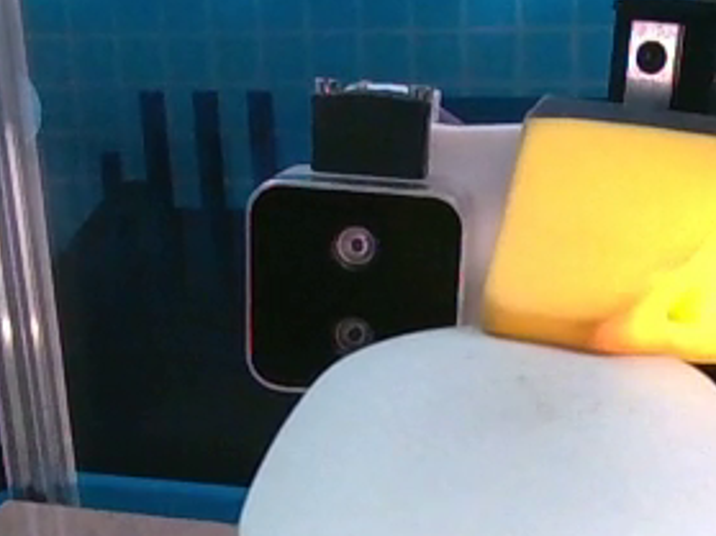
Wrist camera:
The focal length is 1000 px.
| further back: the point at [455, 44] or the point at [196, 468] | the point at [196, 468] |
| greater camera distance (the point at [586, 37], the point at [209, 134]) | the point at [209, 134] |
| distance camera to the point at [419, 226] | 19 centimeters |
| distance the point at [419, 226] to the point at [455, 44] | 51 centimeters |
